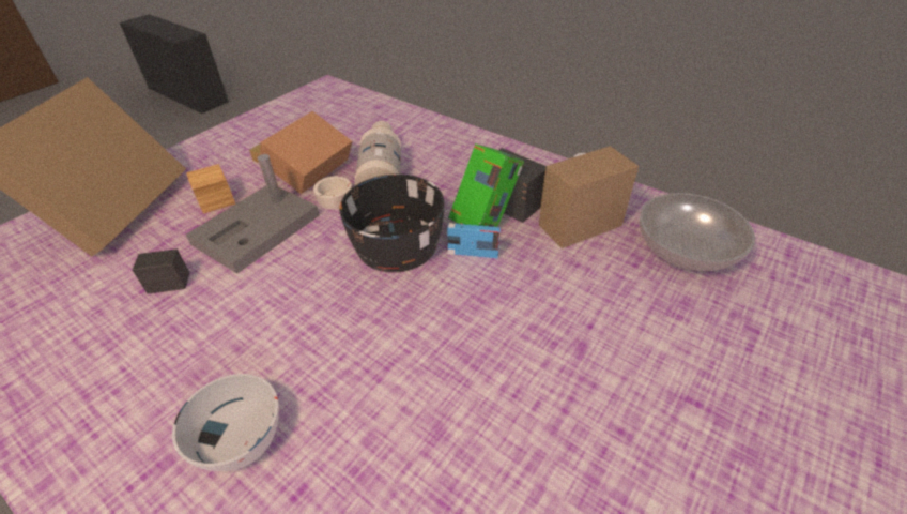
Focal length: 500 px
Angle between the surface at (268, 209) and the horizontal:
0 degrees
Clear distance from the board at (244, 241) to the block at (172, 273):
2.8 cm
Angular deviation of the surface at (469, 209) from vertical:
32 degrees
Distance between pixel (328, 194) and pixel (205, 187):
14.6 cm
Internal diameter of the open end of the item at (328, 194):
3.9 cm
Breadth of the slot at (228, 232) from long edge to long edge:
2.0 cm
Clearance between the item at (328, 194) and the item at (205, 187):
10.4 cm
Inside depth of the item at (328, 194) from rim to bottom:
1.7 cm
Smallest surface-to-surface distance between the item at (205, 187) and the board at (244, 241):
2.1 cm
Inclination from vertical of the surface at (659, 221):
48 degrees
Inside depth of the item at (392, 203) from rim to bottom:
5.4 cm
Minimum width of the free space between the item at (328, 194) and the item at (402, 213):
5.0 cm
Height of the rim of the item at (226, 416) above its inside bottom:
2.5 cm
